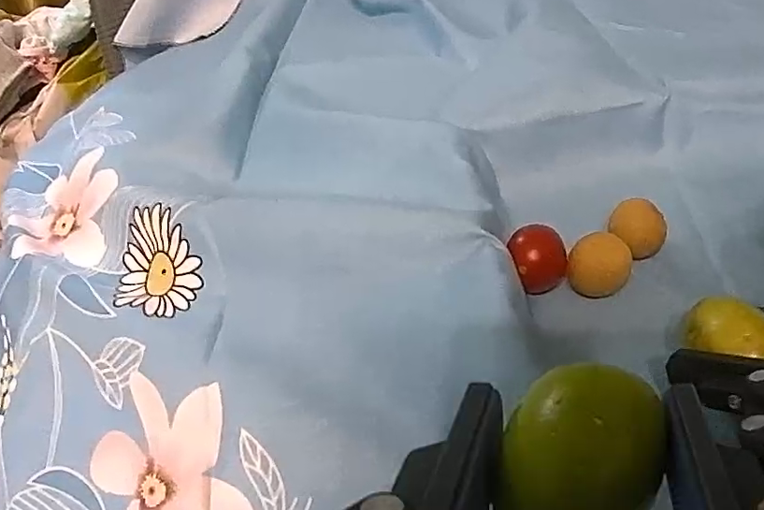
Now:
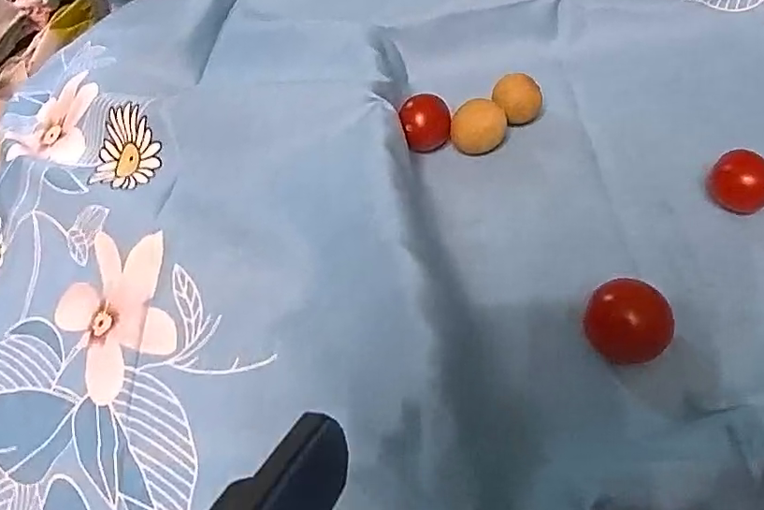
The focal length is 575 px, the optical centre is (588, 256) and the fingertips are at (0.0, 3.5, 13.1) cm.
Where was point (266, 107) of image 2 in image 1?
[337, 231]
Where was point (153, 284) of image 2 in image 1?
[214, 449]
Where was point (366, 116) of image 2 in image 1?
[472, 257]
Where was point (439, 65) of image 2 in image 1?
[536, 180]
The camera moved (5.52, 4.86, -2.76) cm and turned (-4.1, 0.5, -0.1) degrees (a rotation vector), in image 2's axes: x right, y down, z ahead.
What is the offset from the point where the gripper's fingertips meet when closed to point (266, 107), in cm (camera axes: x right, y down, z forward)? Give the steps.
Same point in image 1: (337, 231)
Lens distortion: too large to triangulate
Estimated depth ~ 25.6 cm
Right of the camera ~ -16.6 cm
Down from the camera ~ -7.7 cm
Offset = (right, down, depth) - fingertips = (-16.6, -7.7, 25.6) - (0.0, 3.5, 13.1) = (-16.6, -11.2, 12.5) cm
If I closed now, would that point be between the fingertips? no
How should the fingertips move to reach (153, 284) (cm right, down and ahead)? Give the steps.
Same point in image 1: (214, 449)
Lens distortion: too large to triangulate
Estimated depth ~ 21.0 cm
Right of the camera ~ -20.2 cm
Down from the camera ~ 1.3 cm
Offset = (right, down, depth) - fingertips = (-20.2, 1.3, 21.0) - (0.0, 3.5, 13.1) = (-20.2, -2.2, 7.9) cm
If I closed now, would that point be between the fingertips? no
